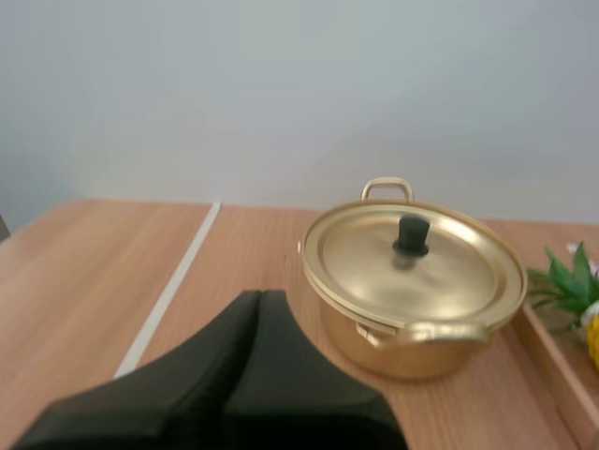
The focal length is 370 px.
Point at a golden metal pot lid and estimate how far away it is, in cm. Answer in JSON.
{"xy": [437, 266], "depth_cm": 28.1}
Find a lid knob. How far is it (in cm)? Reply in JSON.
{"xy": [410, 244], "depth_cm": 27.9}
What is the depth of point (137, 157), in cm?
47.8
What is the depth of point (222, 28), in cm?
39.4
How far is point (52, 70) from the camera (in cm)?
42.4
